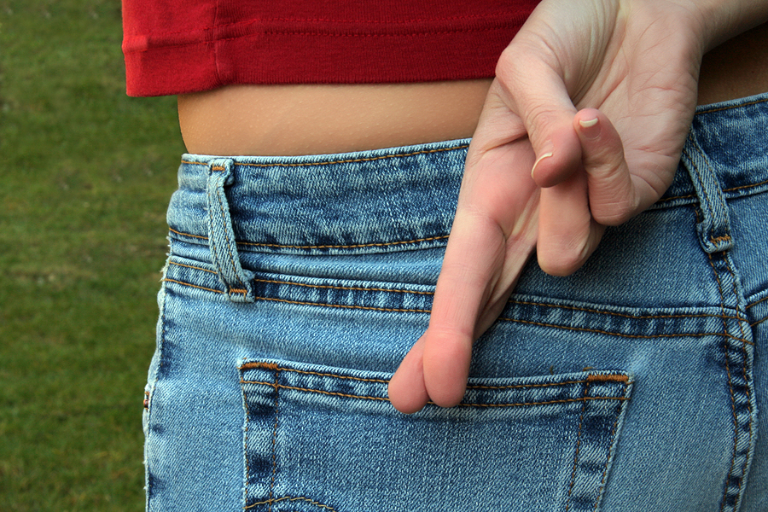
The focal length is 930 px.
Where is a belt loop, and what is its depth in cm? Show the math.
Position in the image: (226, 235)
Endpoints: (214, 160), (236, 301)
Span in pixels = sqrt((236 - 214)^2 + (301 - 160)^2) = 143 px
True span: about 5.3 cm
Distance = focal length * true span / span in pixels = 930 * 5.3 / 143 = 34.5 cm
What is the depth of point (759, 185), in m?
0.34
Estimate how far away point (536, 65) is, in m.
0.30
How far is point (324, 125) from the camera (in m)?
0.35
